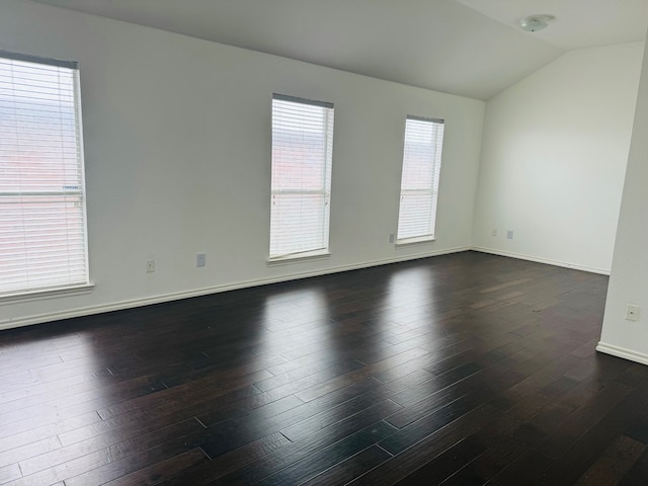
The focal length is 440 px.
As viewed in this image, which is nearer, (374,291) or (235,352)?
(235,352)

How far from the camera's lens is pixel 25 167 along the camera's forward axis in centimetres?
308

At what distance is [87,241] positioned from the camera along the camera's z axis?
3385 millimetres

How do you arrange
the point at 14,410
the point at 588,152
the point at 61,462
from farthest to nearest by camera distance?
the point at 588,152 → the point at 14,410 → the point at 61,462

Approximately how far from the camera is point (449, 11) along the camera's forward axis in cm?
409

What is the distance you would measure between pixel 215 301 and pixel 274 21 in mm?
2433

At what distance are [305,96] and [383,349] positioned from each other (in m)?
2.69

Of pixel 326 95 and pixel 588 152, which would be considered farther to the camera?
pixel 588 152

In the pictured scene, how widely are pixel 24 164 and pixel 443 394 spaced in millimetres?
3148

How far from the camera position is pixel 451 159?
630 centimetres

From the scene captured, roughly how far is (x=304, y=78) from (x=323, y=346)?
8.96ft

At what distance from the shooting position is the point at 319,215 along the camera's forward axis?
4.92 metres

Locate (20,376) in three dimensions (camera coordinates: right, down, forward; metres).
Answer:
(-1.73, 0.76, 2.51)

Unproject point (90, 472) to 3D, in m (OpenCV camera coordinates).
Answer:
(-0.93, 0.91, 1.76)

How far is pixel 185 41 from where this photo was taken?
3.61 m

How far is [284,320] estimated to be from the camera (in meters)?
3.52

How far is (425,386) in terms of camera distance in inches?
100

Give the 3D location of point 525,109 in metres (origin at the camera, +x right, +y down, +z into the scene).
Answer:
(2.82, -1.86, 6.17)

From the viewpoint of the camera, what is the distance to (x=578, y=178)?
5742mm

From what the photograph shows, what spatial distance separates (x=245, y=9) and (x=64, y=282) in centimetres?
252

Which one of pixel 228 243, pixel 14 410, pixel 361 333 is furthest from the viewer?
pixel 228 243

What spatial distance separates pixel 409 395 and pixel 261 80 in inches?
121

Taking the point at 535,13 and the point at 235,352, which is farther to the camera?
the point at 535,13
